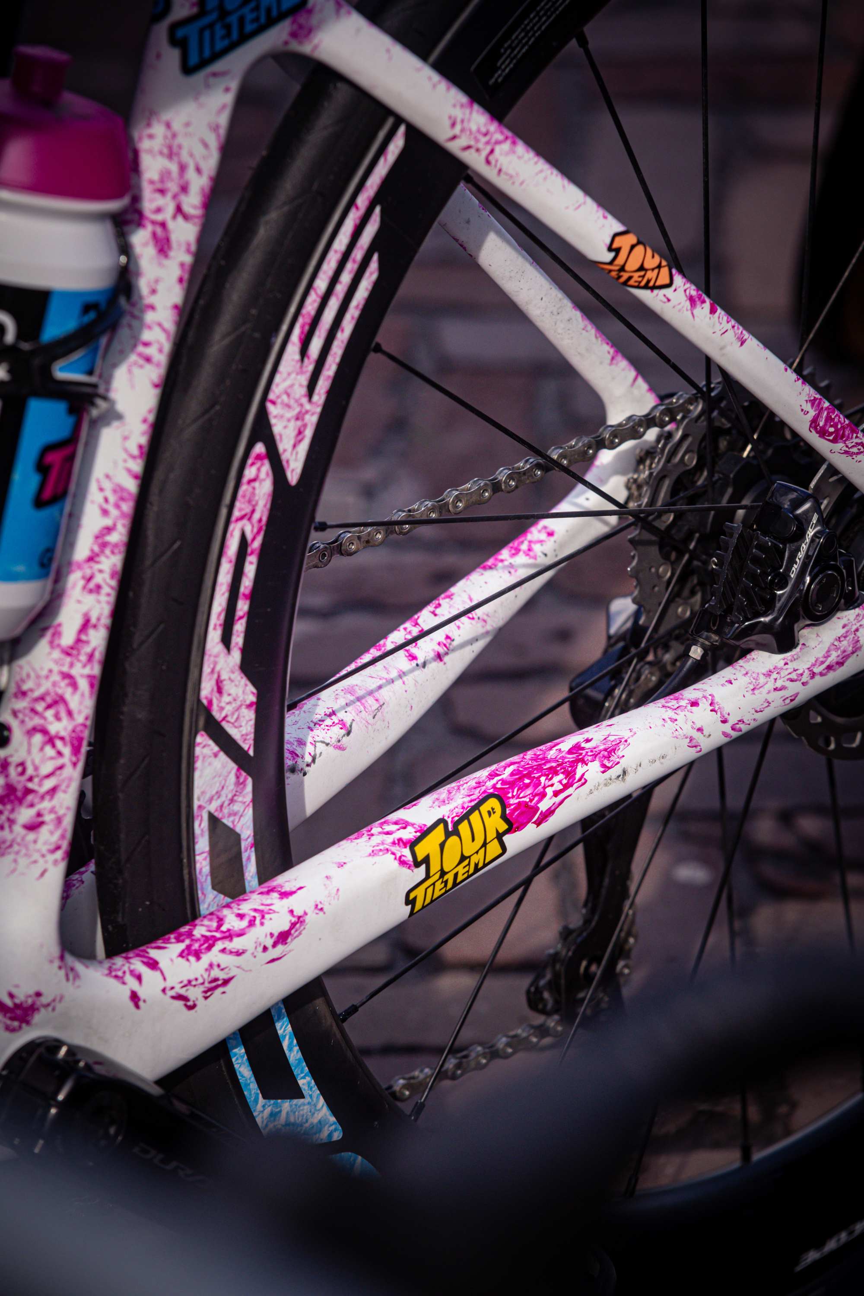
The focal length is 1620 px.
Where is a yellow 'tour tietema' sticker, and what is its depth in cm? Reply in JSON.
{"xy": [457, 850], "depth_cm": 72.8}
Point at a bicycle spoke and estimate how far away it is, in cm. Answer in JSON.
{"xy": [538, 517], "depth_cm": 81.3}
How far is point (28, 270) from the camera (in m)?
0.564
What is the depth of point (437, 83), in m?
0.640
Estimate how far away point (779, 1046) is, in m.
0.754
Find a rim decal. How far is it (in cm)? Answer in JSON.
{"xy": [320, 312], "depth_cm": 66.4}
